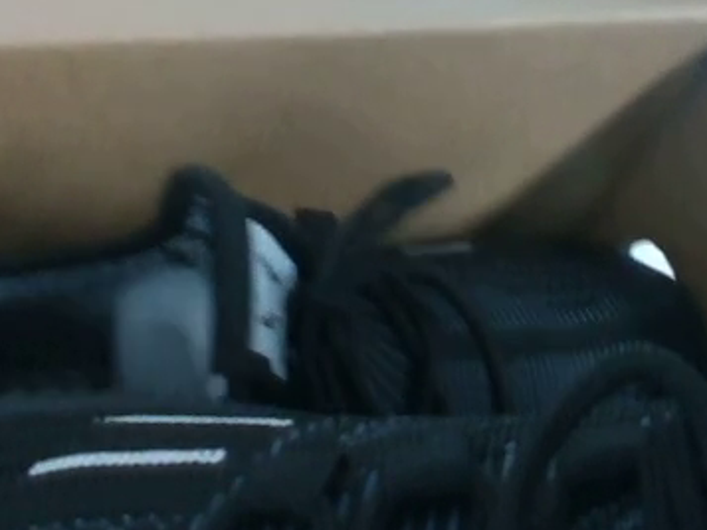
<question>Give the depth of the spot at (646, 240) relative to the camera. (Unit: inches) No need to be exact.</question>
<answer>15 in</answer>
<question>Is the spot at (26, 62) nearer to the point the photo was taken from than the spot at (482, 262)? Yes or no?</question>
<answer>yes</answer>
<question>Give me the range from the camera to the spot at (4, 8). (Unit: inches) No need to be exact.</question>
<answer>10 in</answer>
